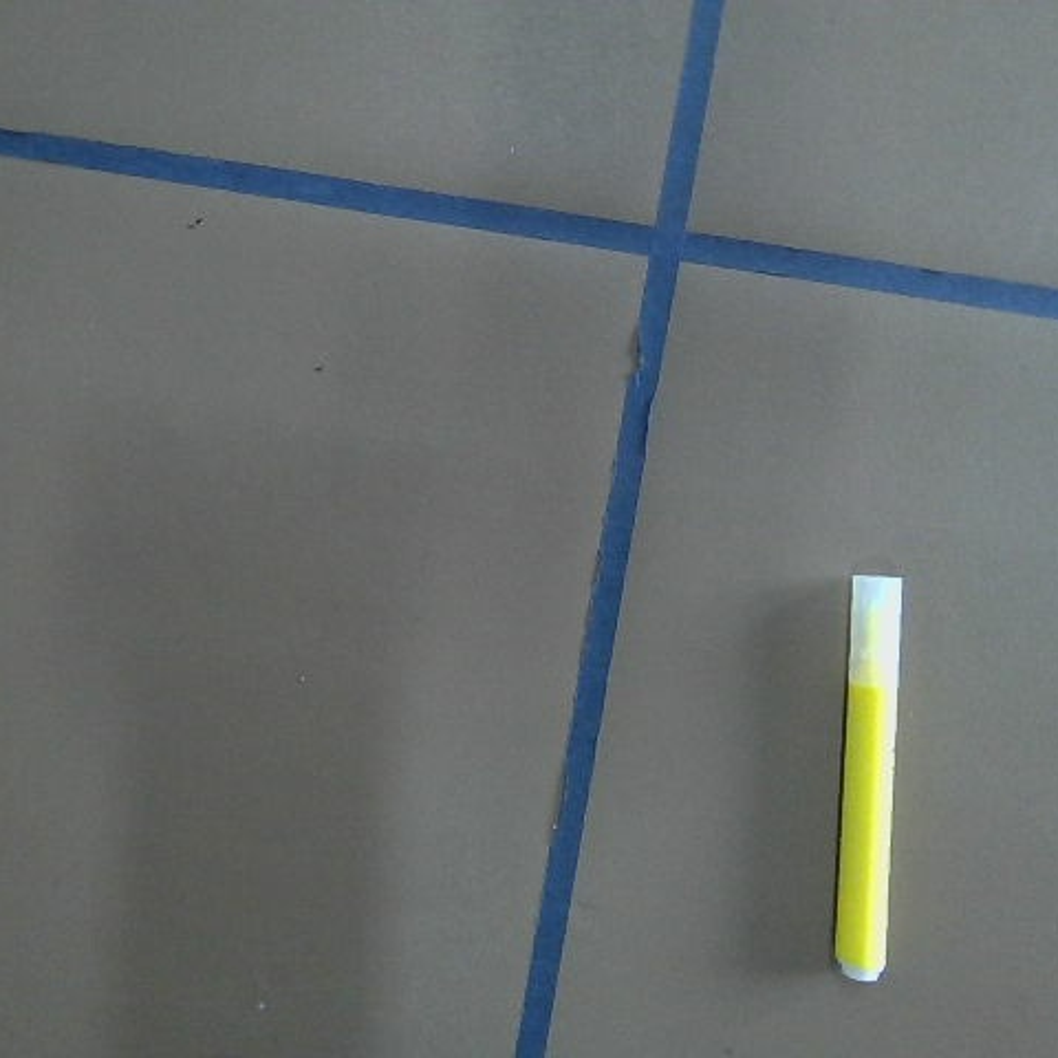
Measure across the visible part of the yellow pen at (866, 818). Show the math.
True size ≈ 13.5 cm
Opposite edges: (859, 979), (877, 576)
Size in the image = √((877 − 859)² + (979 − 576)²) = 403 px
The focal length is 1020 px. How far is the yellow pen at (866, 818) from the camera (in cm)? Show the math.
Depth = focal length × true size / size in the image = 1020 × 13.5 / 403 = 34.2 cm
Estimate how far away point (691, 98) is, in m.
0.344
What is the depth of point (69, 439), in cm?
35.0
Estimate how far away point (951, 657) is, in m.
0.344
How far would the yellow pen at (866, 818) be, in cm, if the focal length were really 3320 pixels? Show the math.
Depth = focal length × true size / size in the image = 3320 × 13.5 / 403 = 111.2 cm
